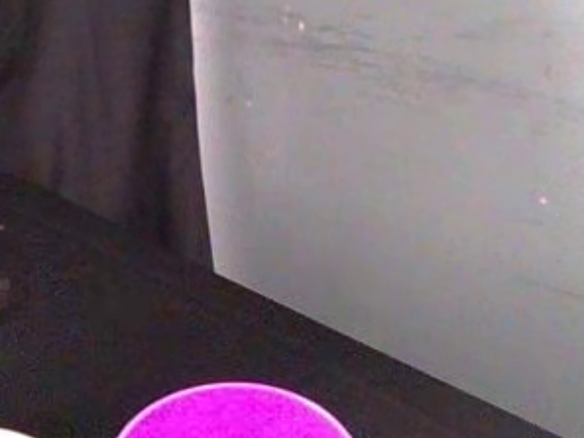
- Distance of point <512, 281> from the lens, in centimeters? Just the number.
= 85.2
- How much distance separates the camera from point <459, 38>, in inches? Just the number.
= 31.9
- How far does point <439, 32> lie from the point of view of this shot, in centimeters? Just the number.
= 82.1
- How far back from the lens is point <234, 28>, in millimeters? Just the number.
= 1012
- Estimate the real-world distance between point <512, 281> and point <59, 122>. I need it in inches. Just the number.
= 23.5
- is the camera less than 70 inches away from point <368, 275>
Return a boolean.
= true
